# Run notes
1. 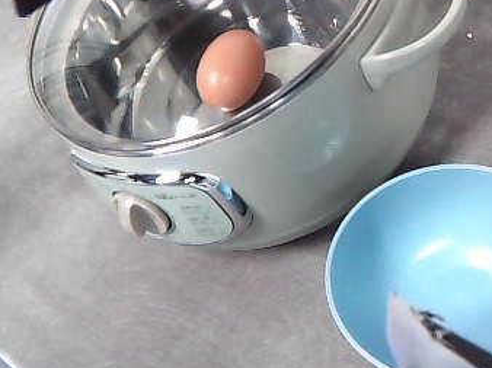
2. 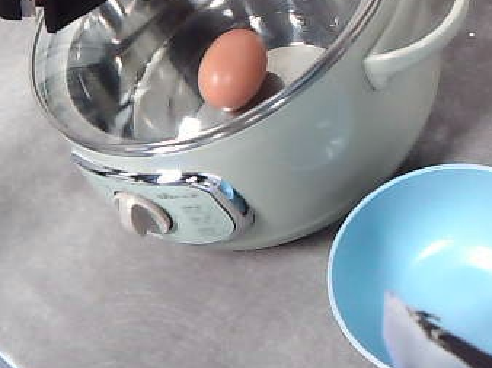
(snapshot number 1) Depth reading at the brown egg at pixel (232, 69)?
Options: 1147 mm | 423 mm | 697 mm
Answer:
423 mm
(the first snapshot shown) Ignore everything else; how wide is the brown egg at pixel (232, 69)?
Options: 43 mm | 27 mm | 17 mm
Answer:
43 mm
